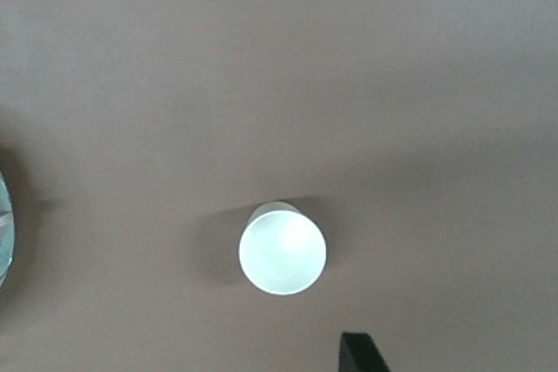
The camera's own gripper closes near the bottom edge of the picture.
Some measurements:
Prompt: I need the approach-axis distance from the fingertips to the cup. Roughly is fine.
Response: 0.35 meters

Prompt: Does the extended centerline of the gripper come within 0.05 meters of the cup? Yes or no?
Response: no

